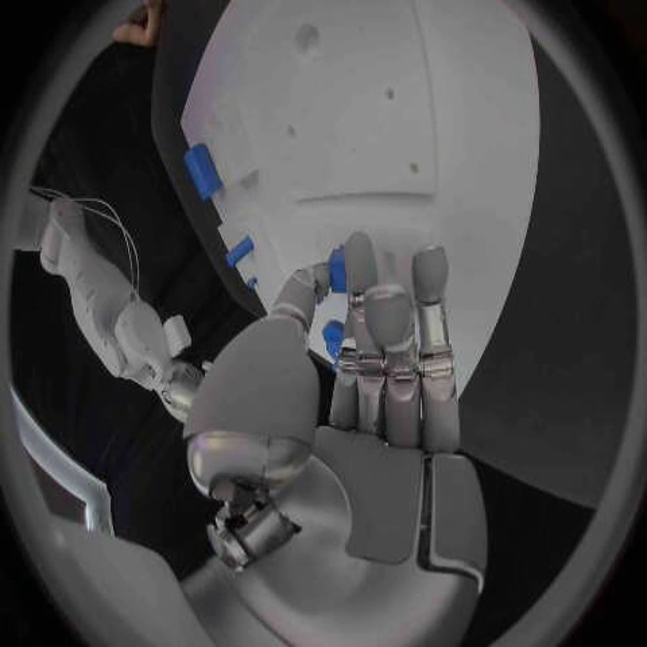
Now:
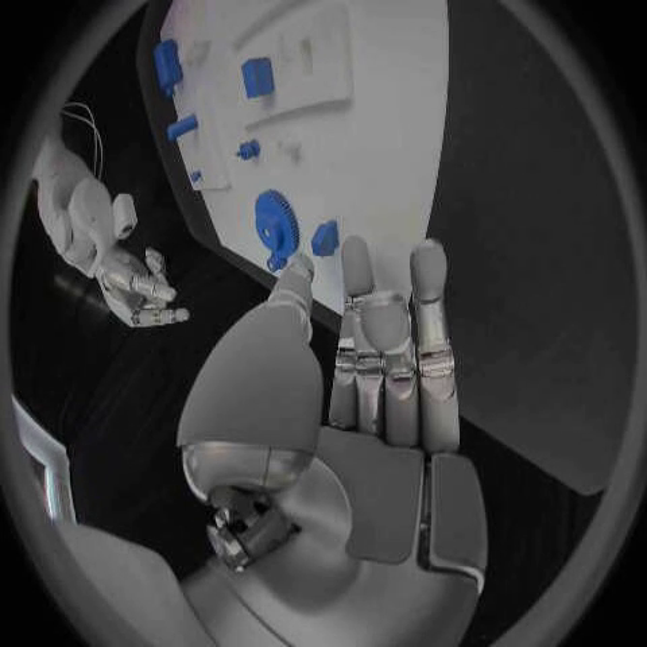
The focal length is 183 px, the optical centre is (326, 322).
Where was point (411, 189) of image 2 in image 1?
[463, 358]
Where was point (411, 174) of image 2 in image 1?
[464, 350]
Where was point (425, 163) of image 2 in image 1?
[475, 347]
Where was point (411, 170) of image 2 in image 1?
[465, 349]
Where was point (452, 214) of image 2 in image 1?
[489, 371]
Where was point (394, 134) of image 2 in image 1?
[456, 328]
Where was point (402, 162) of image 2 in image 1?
[459, 343]
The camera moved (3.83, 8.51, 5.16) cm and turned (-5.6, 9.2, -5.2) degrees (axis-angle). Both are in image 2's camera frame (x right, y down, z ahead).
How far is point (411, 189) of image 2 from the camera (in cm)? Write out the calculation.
Same point in image 1: (463, 358)
Lens distortion: too large to triangulate
Depth by eye ≈ 9.4 cm
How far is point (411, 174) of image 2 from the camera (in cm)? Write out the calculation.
Same point in image 1: (464, 350)
Lens distortion: too large to triangulate
Depth by eye ≈ 8.9 cm
